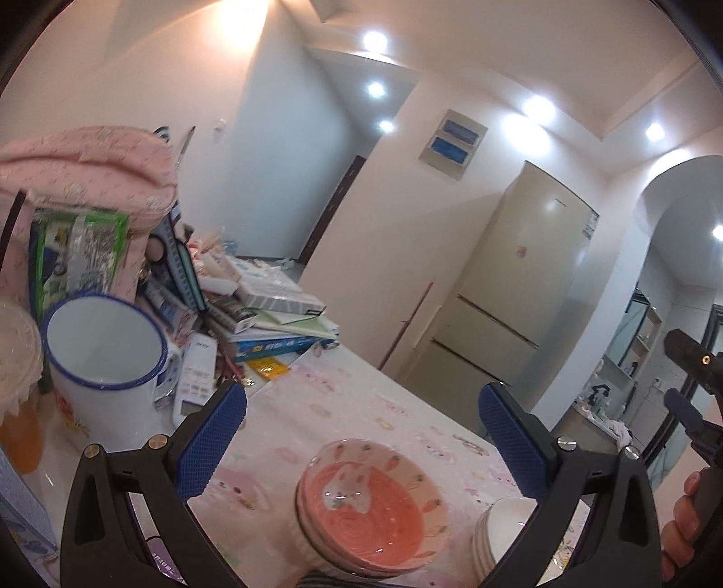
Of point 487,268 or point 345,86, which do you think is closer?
point 487,268

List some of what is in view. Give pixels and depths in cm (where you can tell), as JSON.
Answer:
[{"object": "pink bag", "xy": [86, 181]}, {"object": "pink tablecloth", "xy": [353, 407], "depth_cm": 41.9}]

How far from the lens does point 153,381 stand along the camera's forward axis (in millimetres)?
143

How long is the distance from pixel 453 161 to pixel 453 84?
2.410ft

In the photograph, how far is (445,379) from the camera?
1.306m

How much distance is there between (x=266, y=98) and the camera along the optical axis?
6.398 ft

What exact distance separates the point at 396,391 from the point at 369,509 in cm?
36.5

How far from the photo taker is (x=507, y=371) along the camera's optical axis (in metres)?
1.234

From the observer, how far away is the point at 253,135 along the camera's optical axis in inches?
84.31

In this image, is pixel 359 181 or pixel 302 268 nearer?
pixel 359 181

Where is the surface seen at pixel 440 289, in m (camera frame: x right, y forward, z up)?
(0.468, 1.574, 0.074)

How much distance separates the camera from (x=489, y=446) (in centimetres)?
51.3

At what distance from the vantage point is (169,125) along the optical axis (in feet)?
4.295

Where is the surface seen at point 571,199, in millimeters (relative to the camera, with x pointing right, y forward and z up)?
(1102, 1063, 535)

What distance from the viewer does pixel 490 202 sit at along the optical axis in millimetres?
1626

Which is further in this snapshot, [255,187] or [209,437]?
[255,187]

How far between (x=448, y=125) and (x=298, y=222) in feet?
8.862
